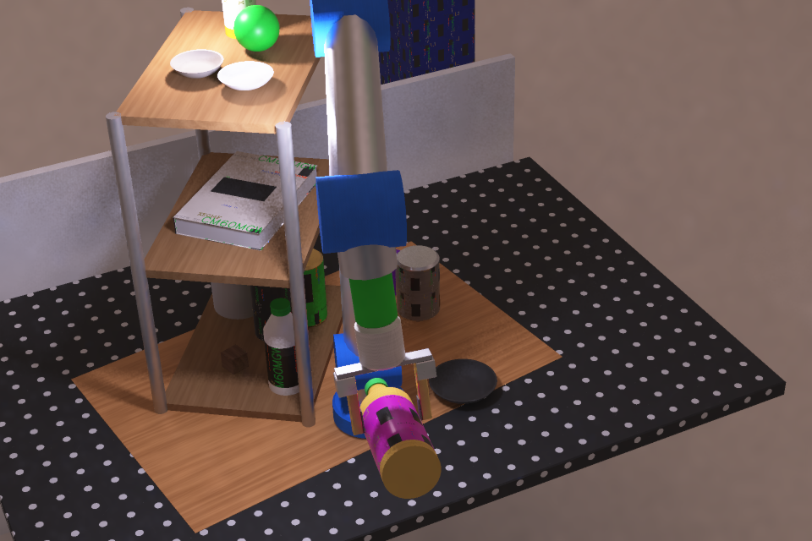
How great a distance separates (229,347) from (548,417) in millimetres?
519

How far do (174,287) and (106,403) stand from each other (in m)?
0.321

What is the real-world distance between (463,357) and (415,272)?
160 millimetres

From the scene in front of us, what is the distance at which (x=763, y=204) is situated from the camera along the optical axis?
3767 millimetres

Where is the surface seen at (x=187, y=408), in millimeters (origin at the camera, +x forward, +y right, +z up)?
(2186, -340, -215)

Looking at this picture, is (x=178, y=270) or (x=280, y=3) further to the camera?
(x=280, y=3)

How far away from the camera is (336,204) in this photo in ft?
5.069

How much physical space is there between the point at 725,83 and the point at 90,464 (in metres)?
2.823

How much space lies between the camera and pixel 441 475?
2.058 metres

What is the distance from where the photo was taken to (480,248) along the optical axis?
100.26 inches

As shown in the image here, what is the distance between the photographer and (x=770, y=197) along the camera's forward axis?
3.798 meters

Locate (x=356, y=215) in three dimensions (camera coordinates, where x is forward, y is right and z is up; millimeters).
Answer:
(1546, -54, 61)

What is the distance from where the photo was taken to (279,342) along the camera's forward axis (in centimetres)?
213.7

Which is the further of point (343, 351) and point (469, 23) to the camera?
point (469, 23)

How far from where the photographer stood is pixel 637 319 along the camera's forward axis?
2360 millimetres

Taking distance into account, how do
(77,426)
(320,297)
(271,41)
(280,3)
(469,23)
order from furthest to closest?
(280,3) > (469,23) > (320,297) > (77,426) > (271,41)

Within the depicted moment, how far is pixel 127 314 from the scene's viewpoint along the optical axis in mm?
2410
